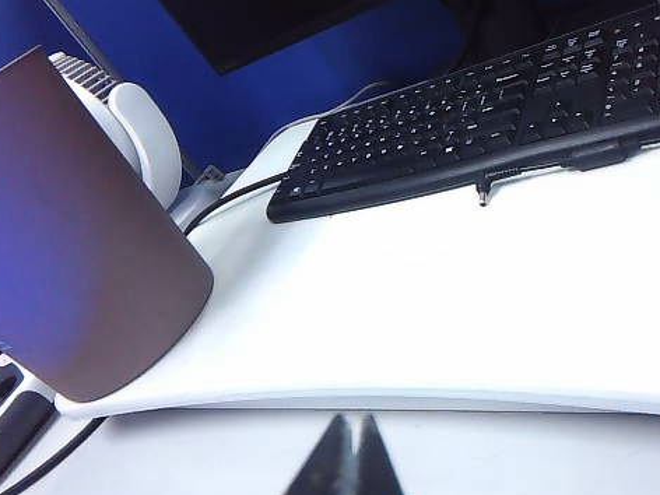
* **gripper approach offset of the black keyboard near (576, 99):** 38 centimetres
* **the black keyboard near (576, 99) left-right relation to gripper:** right
